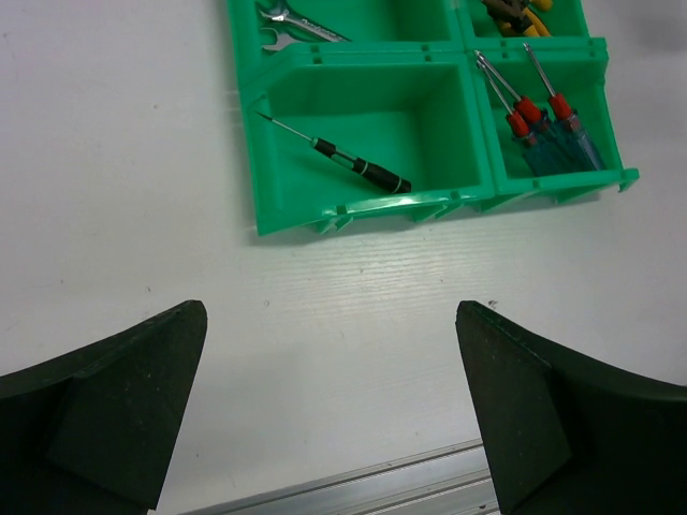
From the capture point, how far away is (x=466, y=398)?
0.371m

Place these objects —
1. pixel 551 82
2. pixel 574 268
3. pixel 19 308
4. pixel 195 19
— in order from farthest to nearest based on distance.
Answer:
pixel 574 268 > pixel 551 82 > pixel 195 19 > pixel 19 308

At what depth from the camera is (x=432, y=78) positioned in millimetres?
343

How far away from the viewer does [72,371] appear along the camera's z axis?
3.29 inches

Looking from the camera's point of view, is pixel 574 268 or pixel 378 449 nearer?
pixel 378 449

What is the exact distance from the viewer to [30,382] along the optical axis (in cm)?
7.7

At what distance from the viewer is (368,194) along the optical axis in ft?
1.232

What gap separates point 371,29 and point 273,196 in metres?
0.211

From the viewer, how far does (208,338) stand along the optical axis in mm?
330

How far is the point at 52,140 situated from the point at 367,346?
0.301 m

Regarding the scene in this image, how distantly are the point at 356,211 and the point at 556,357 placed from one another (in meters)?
0.212

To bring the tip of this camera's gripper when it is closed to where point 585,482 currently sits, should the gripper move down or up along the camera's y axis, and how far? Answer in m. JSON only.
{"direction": "down", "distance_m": 0.022}

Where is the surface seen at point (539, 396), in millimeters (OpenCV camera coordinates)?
(40, 28, 87)

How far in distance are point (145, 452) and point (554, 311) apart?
39.0 cm

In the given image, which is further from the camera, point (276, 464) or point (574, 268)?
point (574, 268)

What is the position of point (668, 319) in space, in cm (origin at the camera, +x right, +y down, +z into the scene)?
(33.6, 5.8, 43.2)

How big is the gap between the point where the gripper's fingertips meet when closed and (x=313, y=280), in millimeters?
207

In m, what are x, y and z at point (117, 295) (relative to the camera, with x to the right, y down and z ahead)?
(-0.175, 0.025, 0.319)

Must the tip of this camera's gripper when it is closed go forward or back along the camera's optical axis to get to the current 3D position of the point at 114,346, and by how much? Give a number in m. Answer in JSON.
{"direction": "back", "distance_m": 0.050}

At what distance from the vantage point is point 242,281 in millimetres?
342

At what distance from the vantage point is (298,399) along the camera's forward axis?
0.339 m

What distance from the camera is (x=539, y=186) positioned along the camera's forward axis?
0.328 metres

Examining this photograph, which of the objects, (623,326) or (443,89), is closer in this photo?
(443,89)

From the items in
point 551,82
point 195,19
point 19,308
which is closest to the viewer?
point 19,308

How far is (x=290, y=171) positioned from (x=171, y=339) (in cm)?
26.2

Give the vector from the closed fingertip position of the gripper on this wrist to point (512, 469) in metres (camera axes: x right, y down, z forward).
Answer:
(0.046, 0.034, -0.048)

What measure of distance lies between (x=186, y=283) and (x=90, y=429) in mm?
260
